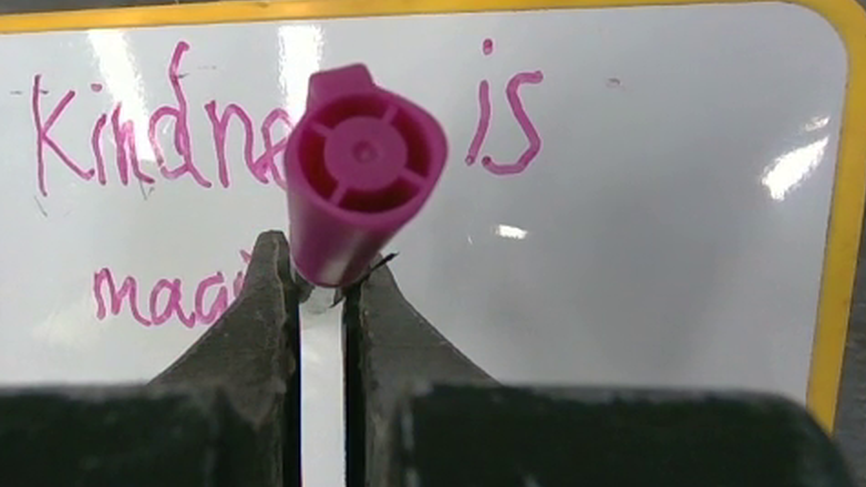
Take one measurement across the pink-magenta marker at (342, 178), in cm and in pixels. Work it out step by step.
True size ≈ 1.3 cm
Edge pixels: (288, 139), (405, 224)
Size in pixels = √((405 - 288)² + (224 - 139)²) = 145 px
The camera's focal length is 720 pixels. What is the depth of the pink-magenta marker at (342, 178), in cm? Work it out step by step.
Depth = focal length × true size / size in pixels = 720 × 1.3 / 145 = 6.5 cm
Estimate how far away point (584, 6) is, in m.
0.16
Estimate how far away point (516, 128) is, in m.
0.17
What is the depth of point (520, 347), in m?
0.19
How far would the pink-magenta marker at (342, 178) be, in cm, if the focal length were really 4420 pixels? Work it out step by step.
Depth = focal length × true size / size in pixels = 4420 × 1.3 / 145 = 39.6 cm
